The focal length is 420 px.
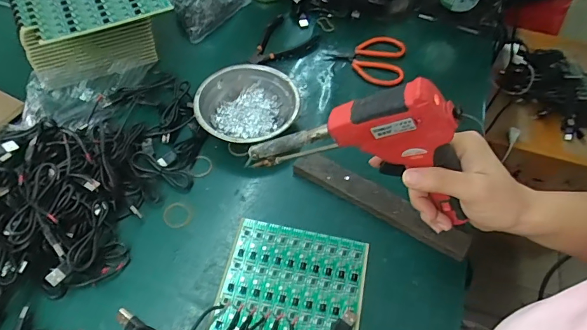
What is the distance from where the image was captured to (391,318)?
409 mm

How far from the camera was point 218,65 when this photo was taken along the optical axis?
2.389 feet

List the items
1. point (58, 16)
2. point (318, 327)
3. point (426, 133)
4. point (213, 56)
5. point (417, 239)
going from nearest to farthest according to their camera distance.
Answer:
1. point (426, 133)
2. point (318, 327)
3. point (417, 239)
4. point (58, 16)
5. point (213, 56)

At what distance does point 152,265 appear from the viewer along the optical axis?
1.424ft

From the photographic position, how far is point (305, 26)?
643mm

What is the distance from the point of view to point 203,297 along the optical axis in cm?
41.6

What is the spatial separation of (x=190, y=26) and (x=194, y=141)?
0.205 m

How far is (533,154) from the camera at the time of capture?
89.4 centimetres

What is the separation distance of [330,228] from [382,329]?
0.115 meters

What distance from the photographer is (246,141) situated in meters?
0.482

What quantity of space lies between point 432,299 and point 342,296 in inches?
3.59

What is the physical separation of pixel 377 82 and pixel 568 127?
0.586 metres

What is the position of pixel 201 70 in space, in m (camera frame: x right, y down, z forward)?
(-0.162, -0.167, 0.735)

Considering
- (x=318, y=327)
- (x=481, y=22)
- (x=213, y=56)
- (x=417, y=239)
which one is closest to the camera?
(x=318, y=327)

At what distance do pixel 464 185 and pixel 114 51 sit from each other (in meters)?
0.470

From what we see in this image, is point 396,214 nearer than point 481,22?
Yes

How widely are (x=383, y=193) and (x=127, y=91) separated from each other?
1.156 ft

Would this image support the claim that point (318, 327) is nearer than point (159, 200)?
Yes

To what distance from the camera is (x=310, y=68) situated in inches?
23.37

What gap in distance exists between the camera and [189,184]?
490mm

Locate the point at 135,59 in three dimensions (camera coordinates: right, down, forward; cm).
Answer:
(-21.8, -14.5, 57.6)

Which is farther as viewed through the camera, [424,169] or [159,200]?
[159,200]

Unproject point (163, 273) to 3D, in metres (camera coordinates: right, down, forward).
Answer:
(-0.134, 0.112, 0.431)
